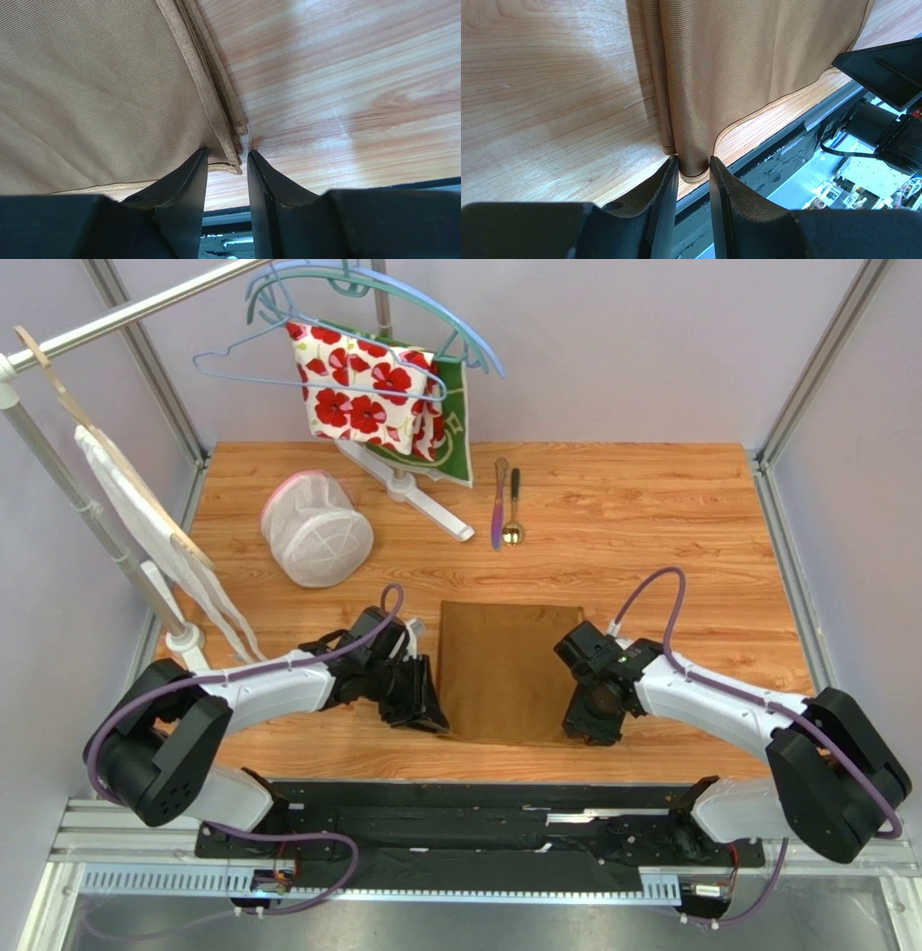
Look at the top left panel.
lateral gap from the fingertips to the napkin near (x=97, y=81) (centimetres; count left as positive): 7.2
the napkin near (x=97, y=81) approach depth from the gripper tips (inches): 0.8
